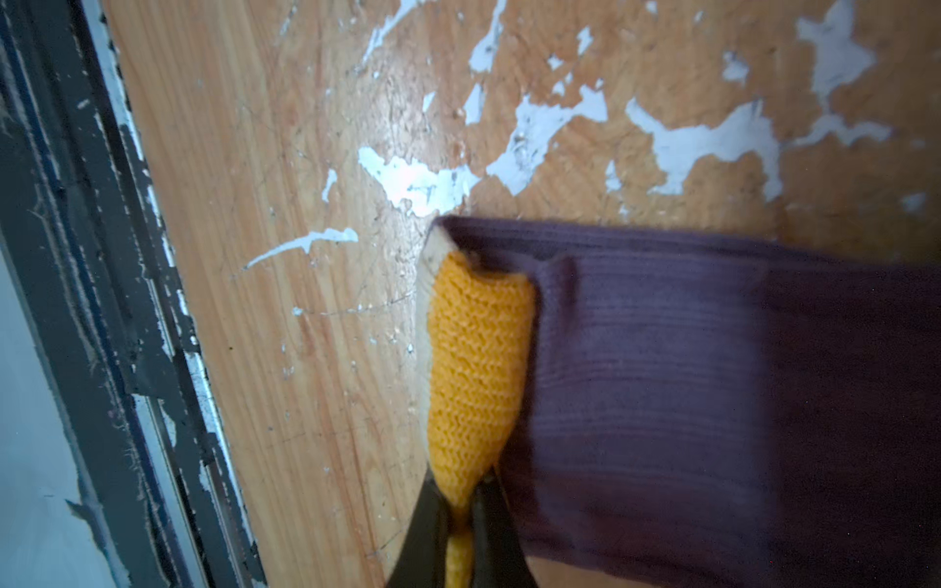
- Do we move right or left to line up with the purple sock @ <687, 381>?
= right
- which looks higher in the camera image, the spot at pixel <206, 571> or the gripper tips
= the gripper tips
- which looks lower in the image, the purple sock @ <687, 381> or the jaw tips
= the jaw tips
